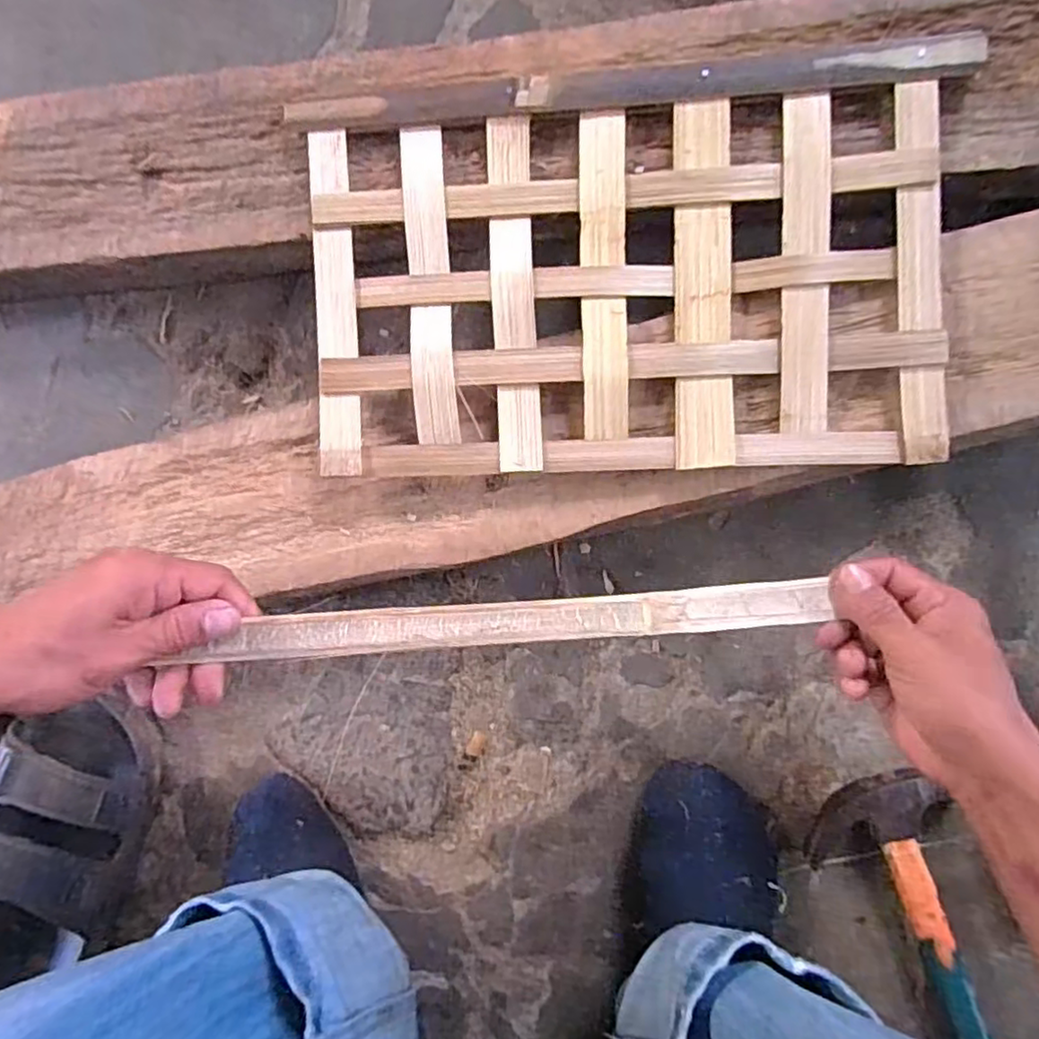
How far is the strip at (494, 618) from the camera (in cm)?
34.0
